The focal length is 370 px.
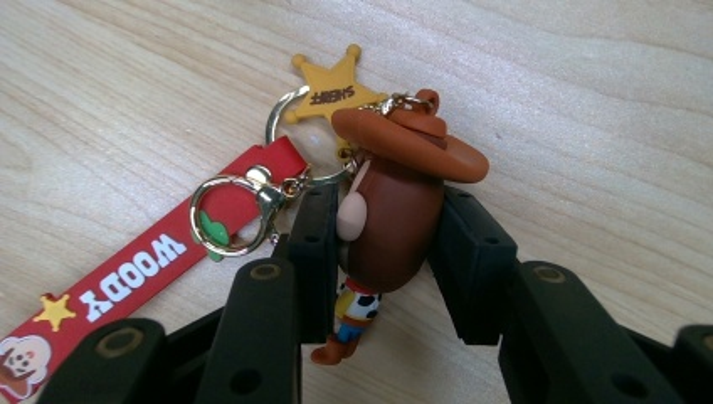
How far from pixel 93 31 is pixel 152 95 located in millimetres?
25

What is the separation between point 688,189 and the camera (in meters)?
0.11

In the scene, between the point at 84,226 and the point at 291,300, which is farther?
the point at 84,226

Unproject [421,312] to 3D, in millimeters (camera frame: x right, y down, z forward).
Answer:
(20, 34, 113)

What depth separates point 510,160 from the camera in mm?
110

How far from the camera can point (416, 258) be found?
0.09 meters

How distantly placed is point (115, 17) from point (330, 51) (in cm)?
6.5

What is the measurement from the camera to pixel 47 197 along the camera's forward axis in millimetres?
111

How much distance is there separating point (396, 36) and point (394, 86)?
15mm

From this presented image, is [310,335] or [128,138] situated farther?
[128,138]

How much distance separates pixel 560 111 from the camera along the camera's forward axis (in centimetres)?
10.9

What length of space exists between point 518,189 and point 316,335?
0.241 feet

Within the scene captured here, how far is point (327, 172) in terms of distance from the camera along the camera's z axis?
0.10 metres

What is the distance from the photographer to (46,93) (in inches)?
4.29

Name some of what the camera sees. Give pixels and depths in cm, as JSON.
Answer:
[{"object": "star charm", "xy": [333, 86], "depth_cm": 10.6}, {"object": "red strap", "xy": [143, 273], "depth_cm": 10.4}]

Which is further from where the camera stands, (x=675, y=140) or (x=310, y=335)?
(x=675, y=140)

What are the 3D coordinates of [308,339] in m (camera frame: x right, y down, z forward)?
(-0.010, 0.030, 0.079)

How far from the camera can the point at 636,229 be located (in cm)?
11.1
